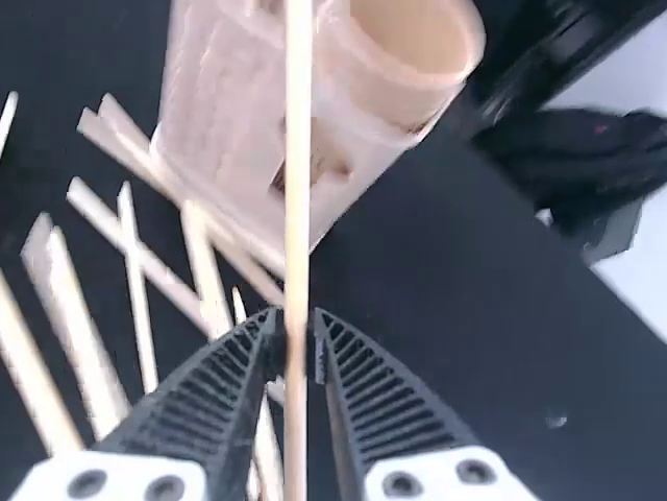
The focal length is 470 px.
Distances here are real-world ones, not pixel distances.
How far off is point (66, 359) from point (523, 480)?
32.4 cm

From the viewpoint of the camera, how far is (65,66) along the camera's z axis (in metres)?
0.329

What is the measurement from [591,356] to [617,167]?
3.124 ft

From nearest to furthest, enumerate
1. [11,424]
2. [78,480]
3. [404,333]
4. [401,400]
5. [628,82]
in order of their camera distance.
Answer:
[78,480], [401,400], [11,424], [404,333], [628,82]

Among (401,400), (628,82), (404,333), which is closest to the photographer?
(401,400)

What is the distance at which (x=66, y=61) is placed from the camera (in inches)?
13.03

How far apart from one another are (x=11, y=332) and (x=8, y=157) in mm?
112

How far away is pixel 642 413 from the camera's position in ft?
1.404

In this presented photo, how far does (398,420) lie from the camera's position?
9.1 centimetres

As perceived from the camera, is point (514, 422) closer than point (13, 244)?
No

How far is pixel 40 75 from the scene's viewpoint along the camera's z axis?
12.58 inches

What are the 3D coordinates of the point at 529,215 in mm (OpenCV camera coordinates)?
(183, -35, 466)

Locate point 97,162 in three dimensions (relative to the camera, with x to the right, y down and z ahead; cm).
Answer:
(-16.5, -5.9, 31.5)

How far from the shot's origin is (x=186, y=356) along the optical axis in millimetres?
293

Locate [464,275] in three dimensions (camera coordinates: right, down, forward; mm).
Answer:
(103, 21, 406)

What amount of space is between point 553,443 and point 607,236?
871 millimetres

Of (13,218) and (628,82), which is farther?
(628,82)

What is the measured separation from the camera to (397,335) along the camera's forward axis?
35.8 centimetres

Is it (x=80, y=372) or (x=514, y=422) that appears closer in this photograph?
(x=80, y=372)

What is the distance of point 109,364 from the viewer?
10.84 inches

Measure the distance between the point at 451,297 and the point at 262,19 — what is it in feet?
0.853

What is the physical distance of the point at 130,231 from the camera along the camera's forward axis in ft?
1.009

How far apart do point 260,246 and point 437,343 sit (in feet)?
0.515
